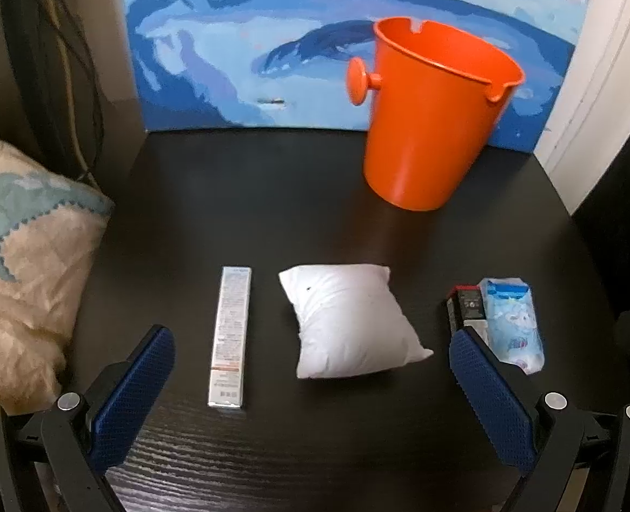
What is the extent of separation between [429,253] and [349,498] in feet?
0.646

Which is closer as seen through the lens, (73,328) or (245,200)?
(73,328)

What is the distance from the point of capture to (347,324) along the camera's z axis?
0.170m

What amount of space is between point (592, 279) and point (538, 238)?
0.082m

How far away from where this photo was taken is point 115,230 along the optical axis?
258 millimetres

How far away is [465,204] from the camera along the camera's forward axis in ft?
0.989

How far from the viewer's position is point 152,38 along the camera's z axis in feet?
0.806

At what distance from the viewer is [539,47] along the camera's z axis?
24.9cm

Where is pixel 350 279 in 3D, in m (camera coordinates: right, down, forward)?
(0.021, 0.014, 0.192)

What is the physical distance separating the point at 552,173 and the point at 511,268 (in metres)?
0.305

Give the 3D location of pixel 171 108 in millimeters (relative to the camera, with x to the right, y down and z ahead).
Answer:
(-156, -159, 311)

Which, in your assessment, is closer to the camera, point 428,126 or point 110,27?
point 428,126

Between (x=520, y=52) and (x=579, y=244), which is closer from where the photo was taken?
(x=520, y=52)

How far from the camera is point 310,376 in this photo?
0.157 meters

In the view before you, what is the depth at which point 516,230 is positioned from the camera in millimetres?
289

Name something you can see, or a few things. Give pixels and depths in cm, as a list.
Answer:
- dark bench [316, 464]: 17.5 cm
- slim box [230, 337]: 19.7 cm

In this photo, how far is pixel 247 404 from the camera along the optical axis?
19.3 cm

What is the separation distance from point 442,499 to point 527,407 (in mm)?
156
